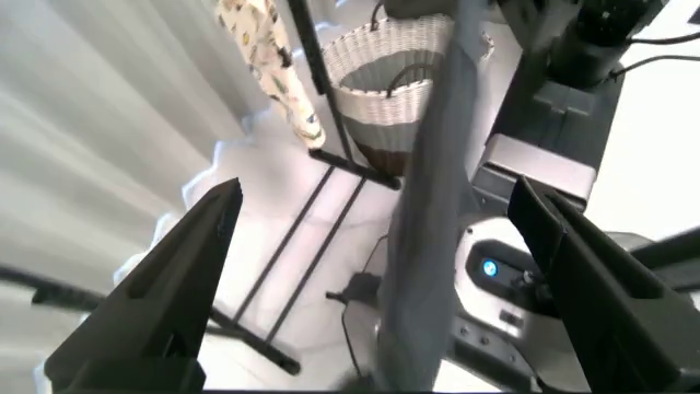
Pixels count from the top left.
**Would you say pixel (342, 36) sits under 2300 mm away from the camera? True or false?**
true

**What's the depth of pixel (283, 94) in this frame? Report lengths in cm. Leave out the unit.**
81.6

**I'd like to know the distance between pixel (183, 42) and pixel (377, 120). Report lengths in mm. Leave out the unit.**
709

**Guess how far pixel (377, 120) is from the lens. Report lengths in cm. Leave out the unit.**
107.1

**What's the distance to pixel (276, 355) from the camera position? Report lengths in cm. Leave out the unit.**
114.8

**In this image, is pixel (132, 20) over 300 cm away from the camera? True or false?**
false

